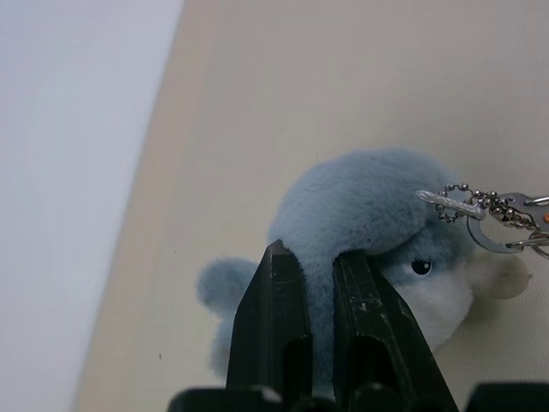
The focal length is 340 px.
Q1. How far into the scene is pixel [403, 247], counting from the camera? (Unit: cm)
A1. approximately 9.1 centimeters

Q2. Which lies at a shorter distance from the camera: the grey-blue plush toy at [369, 206] or pixel [105, 198]?
A2. the grey-blue plush toy at [369, 206]

Q3. Give an estimate of the distance between pixel [350, 264] and pixel [213, 292]. (Unit: cm)
A3. approximately 4.0 centimeters

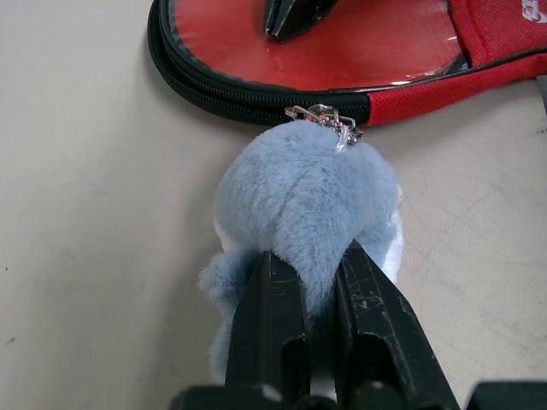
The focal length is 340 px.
Q4. How far into the scene is pixel [371, 289], counting from the camera? (Unit: cm)
A4. approximately 6.8 centimeters

Q5. Which lies at a shorter distance from the camera: pixel [352, 268] or the case at [257, 90]?
A5. pixel [352, 268]

Q6. Give an estimate of the distance between the case at [257, 90] and pixel [352, 268]. (Unit: cm)
A6. approximately 10.6 centimeters

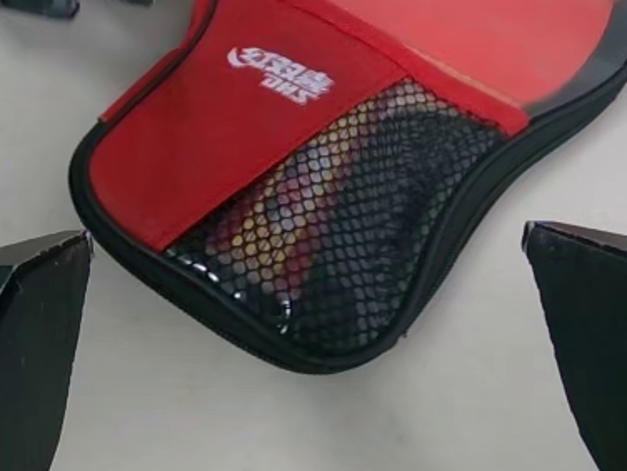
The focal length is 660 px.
Q7. How far into the scene is the case at [367, 81], counting from the camera? (Unit: cm)
A7. approximately 21.5 centimeters

Q8. Which lies at a shorter distance from the camera: pixel [434, 121] or pixel [319, 301]?
A8. pixel [319, 301]

Q9. Give an estimate of the distance between the case at [367, 81] and pixel [336, 453]. (Unit: cm)
A9. approximately 11.4 centimeters

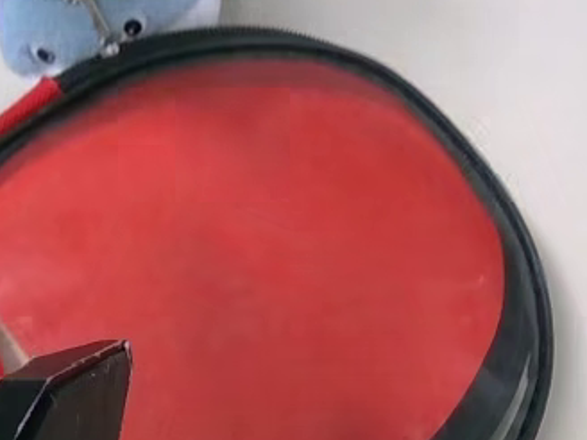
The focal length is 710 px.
Q10. How far into the scene is the case at [255, 269], counting from the camera? (Unit: cm)
A10. approximately 22.2 centimeters

Q11. Which lies at a shorter distance from the camera: pixel [491, 405] or pixel [272, 92]?
A11. pixel [491, 405]

Q12. Give an estimate of the distance between pixel [514, 220] and the case at [255, 269]. (Unit: cm)
A12. approximately 8.7 centimeters

